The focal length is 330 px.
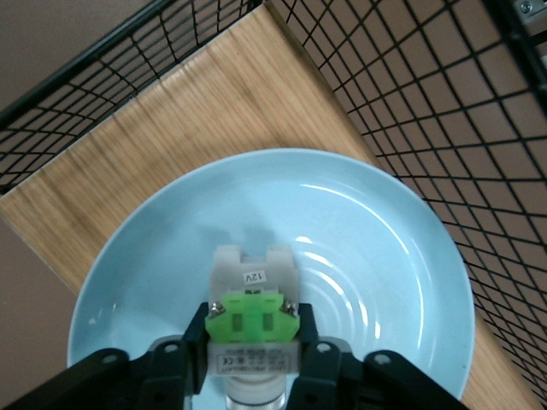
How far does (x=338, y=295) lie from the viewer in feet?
0.52

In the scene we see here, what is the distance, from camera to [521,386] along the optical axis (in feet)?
0.62

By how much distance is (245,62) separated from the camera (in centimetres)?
14.6

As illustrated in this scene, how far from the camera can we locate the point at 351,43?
130 mm

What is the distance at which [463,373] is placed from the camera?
0.518 feet

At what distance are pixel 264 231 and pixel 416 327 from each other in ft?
0.30

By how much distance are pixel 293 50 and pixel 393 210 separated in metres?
0.09

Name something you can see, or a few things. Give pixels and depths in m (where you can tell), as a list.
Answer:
- mesh walls [410,103]
- red button [253,325]: 0.130 m
- plate [359,257]: 0.157 m

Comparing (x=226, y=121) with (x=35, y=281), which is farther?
(x=35, y=281)

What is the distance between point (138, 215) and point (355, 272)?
100 millimetres

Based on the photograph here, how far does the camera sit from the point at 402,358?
0.11 meters

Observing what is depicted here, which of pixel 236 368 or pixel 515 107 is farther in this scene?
pixel 236 368

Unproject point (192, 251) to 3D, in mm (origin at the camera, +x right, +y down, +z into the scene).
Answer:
(-36, 19, 144)

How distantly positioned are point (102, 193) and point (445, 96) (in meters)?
0.14

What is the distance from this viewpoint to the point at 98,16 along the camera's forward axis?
0.28 metres

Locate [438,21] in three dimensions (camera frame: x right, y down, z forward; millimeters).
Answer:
(47, -55, 96)

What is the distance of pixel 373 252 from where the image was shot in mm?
157

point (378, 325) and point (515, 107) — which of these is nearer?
point (515, 107)
